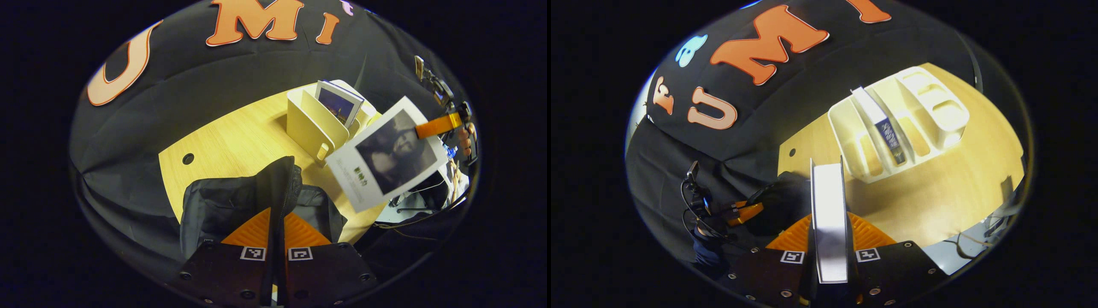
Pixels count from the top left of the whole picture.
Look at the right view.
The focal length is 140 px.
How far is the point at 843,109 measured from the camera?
40.6 centimetres

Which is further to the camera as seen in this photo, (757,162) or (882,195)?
(757,162)

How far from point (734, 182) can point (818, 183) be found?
990mm

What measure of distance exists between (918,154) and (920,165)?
44mm

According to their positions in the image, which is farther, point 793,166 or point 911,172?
point 793,166

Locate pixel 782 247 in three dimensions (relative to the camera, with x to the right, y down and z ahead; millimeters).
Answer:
(-32, 76, 78)

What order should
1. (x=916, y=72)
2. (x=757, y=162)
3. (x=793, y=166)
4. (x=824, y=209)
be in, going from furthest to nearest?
(x=757, y=162) → (x=793, y=166) → (x=916, y=72) → (x=824, y=209)

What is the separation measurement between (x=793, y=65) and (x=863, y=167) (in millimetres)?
498

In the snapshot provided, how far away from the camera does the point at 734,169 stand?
36.43 inches

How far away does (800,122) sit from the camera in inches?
29.55

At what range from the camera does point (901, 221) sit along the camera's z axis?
12.15 inches

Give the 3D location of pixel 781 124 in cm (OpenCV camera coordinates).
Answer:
(-24.5, -21.3, 72.4)

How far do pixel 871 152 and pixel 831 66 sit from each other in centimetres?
41.4

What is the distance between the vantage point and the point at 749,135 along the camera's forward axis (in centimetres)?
72.9

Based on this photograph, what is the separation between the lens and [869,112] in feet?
0.74

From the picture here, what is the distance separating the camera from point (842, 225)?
115 millimetres

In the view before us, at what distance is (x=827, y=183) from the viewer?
0.445 ft

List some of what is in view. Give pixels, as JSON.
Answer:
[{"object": "bookshelf", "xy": [892, 128]}, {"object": "table", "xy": [948, 201]}]
